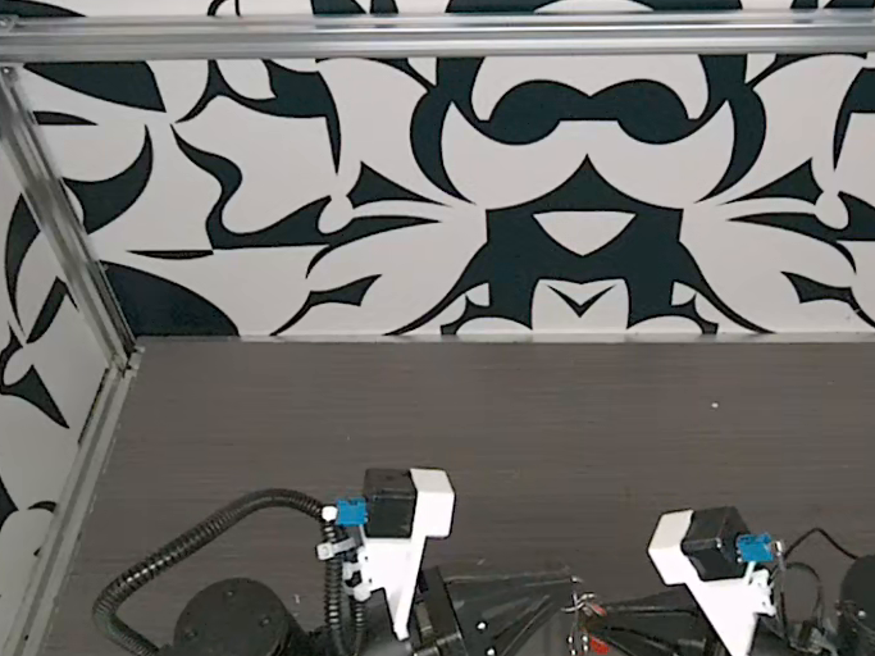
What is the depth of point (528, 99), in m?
1.026
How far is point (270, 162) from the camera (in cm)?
108.5
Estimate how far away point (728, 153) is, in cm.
108.4
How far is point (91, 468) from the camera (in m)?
1.167
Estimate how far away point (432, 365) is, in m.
1.248
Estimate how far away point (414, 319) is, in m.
1.254
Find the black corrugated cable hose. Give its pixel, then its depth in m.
(155, 560), 0.428 m
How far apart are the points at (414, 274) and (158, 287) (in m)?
0.322
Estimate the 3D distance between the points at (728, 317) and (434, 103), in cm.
47.3
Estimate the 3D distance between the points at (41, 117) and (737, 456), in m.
0.848
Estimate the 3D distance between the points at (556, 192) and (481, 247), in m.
0.117
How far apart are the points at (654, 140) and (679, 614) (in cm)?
65.1
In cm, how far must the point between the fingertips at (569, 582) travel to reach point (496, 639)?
5.7
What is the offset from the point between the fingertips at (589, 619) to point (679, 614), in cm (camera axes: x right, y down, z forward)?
5.1, -1.2, -4.6
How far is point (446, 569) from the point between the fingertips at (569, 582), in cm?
7.6
